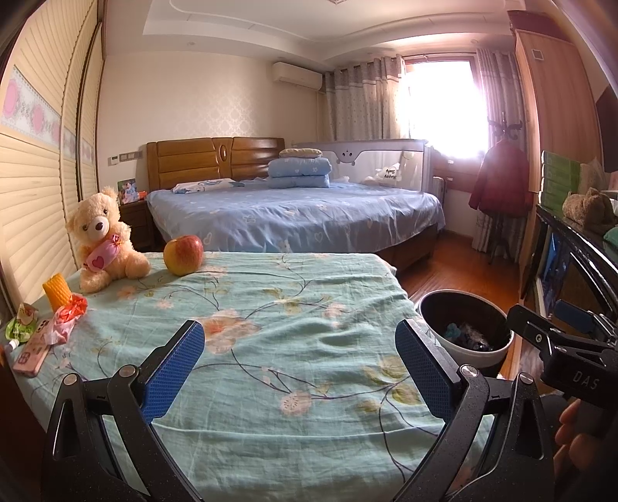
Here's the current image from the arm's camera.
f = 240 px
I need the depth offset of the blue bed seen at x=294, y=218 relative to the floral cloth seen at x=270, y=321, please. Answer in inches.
18 inches

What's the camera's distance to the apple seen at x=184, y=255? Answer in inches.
18 inches

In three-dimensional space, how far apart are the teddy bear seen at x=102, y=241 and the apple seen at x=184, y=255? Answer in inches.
8 inches

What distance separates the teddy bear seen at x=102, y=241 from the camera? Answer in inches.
15 inches

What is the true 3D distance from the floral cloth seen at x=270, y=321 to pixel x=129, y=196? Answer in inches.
89 inches

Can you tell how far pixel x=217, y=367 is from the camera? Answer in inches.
10 inches

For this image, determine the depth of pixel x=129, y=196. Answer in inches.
72 inches

